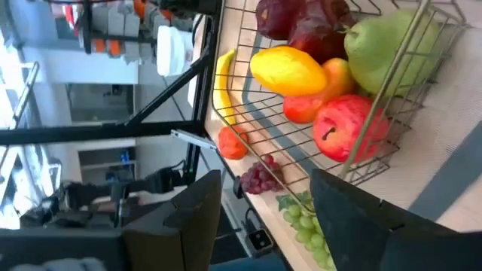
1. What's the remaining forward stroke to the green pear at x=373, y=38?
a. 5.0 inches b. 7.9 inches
a.
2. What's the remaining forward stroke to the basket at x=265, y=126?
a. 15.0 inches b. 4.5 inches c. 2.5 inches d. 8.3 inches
a.
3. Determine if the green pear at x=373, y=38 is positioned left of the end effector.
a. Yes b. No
b.
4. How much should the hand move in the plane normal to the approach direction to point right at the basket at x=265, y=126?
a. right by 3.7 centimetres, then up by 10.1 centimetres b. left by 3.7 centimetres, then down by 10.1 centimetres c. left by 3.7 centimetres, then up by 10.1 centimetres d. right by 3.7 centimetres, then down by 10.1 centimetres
d.
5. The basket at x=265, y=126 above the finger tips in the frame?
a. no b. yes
b.
